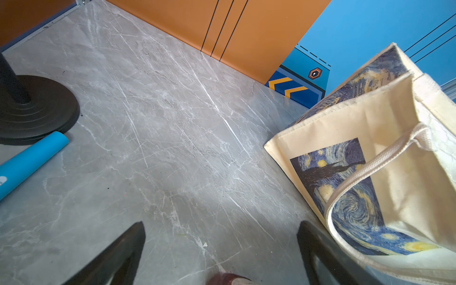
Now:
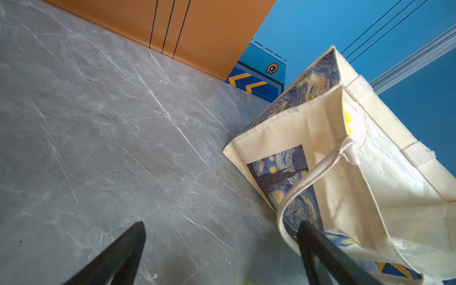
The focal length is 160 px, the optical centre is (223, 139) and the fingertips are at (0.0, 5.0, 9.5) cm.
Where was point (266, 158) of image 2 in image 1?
[315, 152]
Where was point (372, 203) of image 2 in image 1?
[452, 192]
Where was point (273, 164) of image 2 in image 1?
[322, 158]
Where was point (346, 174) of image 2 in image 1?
[415, 164]
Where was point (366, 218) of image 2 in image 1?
[442, 210]
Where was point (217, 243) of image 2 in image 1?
[259, 230]
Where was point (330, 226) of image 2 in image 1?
[394, 219]
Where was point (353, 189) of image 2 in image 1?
[425, 180]
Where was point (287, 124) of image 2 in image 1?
[341, 117]
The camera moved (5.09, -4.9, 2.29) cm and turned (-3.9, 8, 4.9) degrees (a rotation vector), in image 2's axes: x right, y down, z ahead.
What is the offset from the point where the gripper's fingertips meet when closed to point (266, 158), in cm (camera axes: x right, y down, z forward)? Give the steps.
Same point in image 1: (315, 152)
Lens distortion: small
Without the rotation = (315, 152) rotated by (3.9, -8, -4.9) degrees = (287, 134)
Shift in y = 134 - 158 = -24 px
Pixels from centre = 134 - 139 = -5 px
Depth = (focal length · move down - pixels from centre · move ahead) / shift = (160 · (-4.9) - (-5) · 2.29) / (-24) = (-784 - (-11.45)) / (-24) = -772.55 / (-24) = 32.2 cm
Right of the camera ≈ 8.8 cm
Down from the camera ≈ 3.5 cm
Offset = (right, down, depth) - fingertips = (8.8, 3.5, 32.2) - (0.0, 5.0, 9.5) = (8.8, -1.5, 22.7) cm
Between the fingers? no
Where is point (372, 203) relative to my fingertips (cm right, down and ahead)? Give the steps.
Same point in image 1: (452, 192)
Lens distortion: small
Without the rotation = (452, 192) rotated by (3.9, -8, -4.9) degrees = (395, 157)
Shift in y = 157 - 203 = -46 px
Pixels from centre = 157 - 139 = 18 px
Depth = (focal length · move down - pixels from centre · move ahead) / shift = (160 · (-4.9) - 18 · 2.29) / (-46) = (-784 - 41.22) / (-46) = -825.22 / (-46) = 17.9 cm
Right of the camera ≈ 16.8 cm
Down from the camera ≈ 6.6 cm
Offset = (right, down, depth) - fingertips = (16.8, 6.6, 17.9) - (0.0, 5.0, 9.5) = (16.8, 1.6, 8.4) cm
Between the fingers? no
